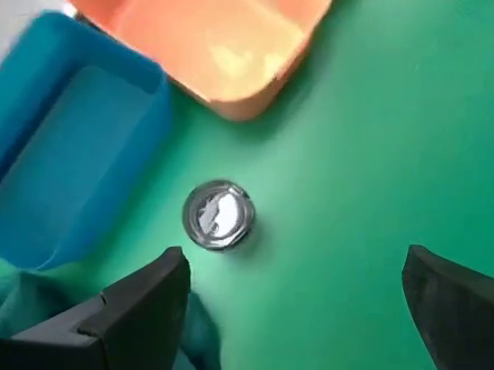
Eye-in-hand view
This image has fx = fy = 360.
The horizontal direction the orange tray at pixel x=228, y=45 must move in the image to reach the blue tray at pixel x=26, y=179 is left.
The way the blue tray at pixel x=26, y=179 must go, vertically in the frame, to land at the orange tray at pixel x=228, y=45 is up.
